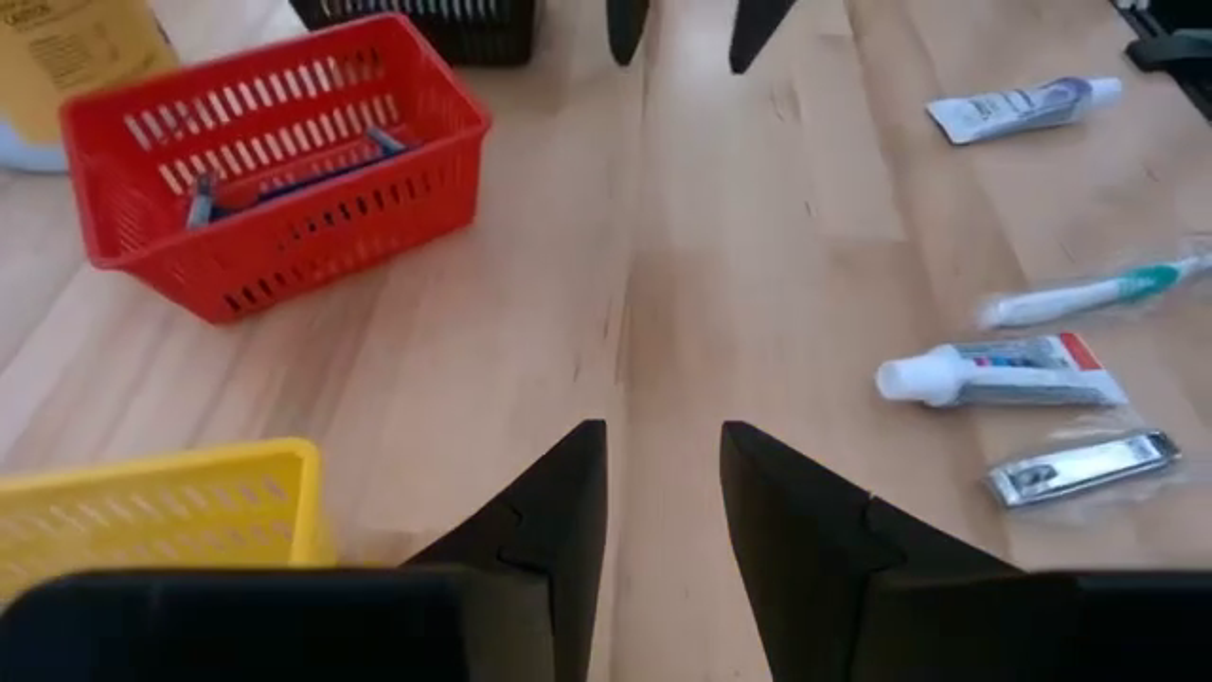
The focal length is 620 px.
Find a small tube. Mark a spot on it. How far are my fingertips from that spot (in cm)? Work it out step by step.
Where the fingertips would meet: pixel (668, 454), depth ≈ 11.0 cm
Small tube: pixel (1023, 108), depth ≈ 34.0 cm
Ahead = object depth - fingertip depth = 34.0 - 11.0 = 23.0 cm
Right of the fingertips ≈ 22.1 cm
Down from the fingertips ≈ -15.2 cm
Total distance = √(ahead² + right² + down²) = √(23.0² + 22.1² + (-15.2)²) = 35.3 cm
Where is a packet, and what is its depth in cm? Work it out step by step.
Location: (1086, 466)
Edges: (1079, 418), (1111, 511)
Span in the image = √((1111 - 1079)² + (511 - 418)²) = 98 px
Real span ≈ 3.7 cm
Depth = focal length · real span / span in the image = 620 · 3.7 / 98 = 23.4 cm
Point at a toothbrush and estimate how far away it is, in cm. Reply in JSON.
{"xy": [1101, 290], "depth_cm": 26.8}
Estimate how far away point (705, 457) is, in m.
0.231
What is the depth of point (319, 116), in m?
0.313
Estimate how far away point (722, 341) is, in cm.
26.2
